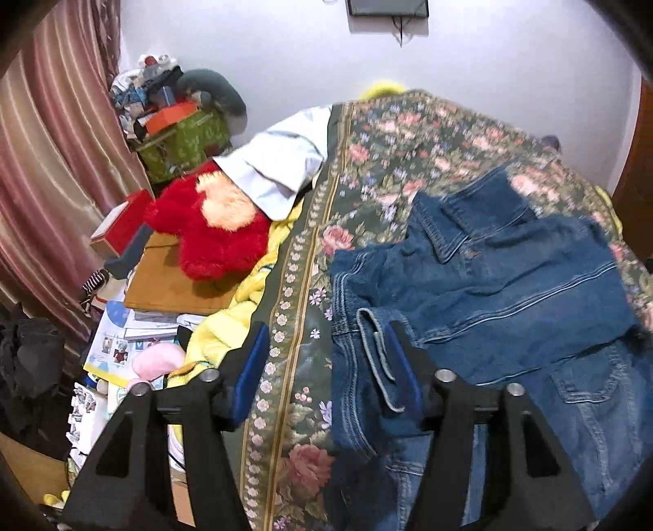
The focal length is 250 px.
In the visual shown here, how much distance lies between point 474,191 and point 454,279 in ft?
0.455

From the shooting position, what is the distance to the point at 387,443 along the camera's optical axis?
0.182 m

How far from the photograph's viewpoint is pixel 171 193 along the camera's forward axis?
408mm

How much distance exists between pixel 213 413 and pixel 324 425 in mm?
175

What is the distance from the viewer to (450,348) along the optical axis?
9.51 inches

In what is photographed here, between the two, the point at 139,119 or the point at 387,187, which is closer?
the point at 387,187

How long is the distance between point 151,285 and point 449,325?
544 millimetres

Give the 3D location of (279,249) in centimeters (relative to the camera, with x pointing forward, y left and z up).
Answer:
(34.8, 6.7, 1.9)

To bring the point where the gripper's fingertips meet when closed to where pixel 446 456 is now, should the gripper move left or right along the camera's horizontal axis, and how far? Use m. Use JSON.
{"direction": "right", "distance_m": 0.030}

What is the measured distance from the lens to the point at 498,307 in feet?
0.843

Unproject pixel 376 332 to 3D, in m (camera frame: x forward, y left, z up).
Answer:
(0.203, -0.041, -0.058)

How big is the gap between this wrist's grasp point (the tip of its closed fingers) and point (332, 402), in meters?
0.121

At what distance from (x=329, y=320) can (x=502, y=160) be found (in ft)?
1.735

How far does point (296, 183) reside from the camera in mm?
477

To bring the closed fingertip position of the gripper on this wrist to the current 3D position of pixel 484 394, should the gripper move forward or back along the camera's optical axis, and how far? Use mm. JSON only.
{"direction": "back", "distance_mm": 67}

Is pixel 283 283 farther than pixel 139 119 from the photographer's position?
No

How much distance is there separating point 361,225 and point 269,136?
0.430m

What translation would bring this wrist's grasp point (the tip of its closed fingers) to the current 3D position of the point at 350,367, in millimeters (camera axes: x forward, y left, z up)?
(80, -21, -59)

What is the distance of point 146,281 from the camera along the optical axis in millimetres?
442

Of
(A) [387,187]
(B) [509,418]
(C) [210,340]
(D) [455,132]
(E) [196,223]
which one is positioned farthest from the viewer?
(D) [455,132]

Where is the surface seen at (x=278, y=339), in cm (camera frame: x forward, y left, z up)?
(24.1, 4.9, -7.7)

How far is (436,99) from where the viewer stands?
57.9 cm

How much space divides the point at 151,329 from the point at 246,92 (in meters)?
1.439

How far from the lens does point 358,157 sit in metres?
0.488

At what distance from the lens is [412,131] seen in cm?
53.4

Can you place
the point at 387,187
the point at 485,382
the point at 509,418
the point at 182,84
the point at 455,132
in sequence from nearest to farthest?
the point at 509,418 → the point at 485,382 → the point at 387,187 → the point at 455,132 → the point at 182,84
